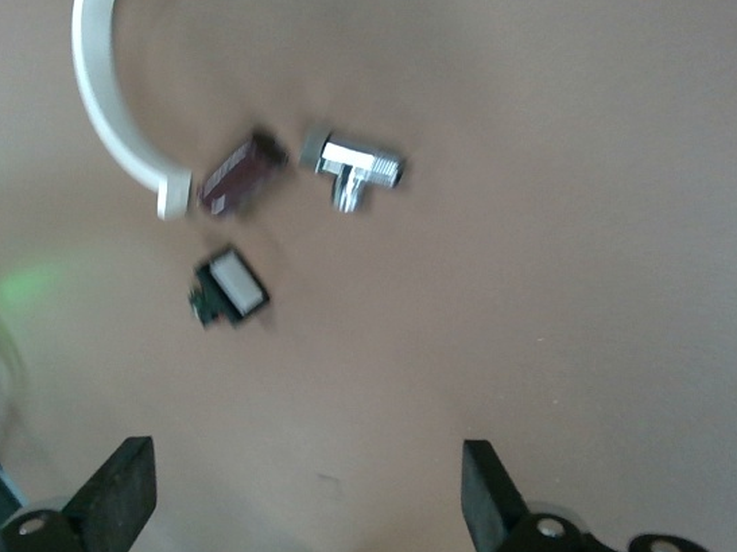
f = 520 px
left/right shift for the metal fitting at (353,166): 1.7 cm right
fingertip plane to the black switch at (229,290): 19.5 cm
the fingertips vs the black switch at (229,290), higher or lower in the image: Lower
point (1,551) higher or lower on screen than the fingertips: Lower
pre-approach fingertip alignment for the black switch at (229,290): 6.6 cm left and 3.2 cm up
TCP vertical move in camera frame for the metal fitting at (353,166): Up
